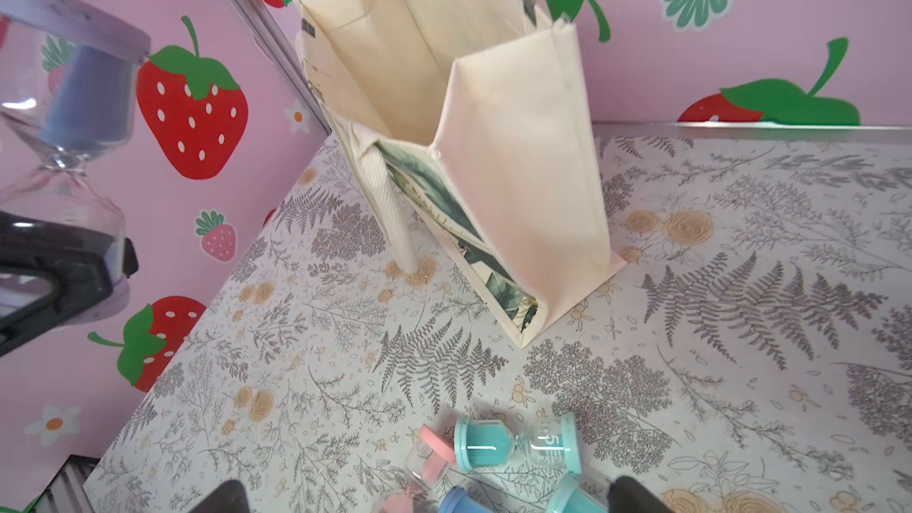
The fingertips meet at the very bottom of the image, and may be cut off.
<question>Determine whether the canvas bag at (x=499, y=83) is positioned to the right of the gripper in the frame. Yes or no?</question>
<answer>Yes.</answer>
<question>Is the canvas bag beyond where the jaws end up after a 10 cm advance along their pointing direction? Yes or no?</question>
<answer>Yes.</answer>
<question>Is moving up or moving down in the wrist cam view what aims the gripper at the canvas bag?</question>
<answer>up</answer>
